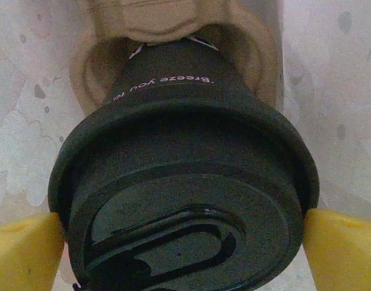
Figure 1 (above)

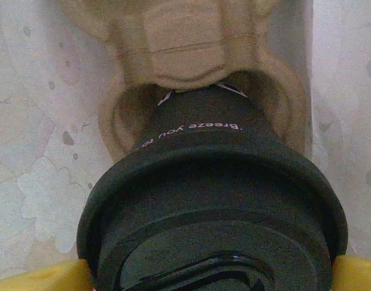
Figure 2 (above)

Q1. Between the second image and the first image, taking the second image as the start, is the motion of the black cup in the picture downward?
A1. no

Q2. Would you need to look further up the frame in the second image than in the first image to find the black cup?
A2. no

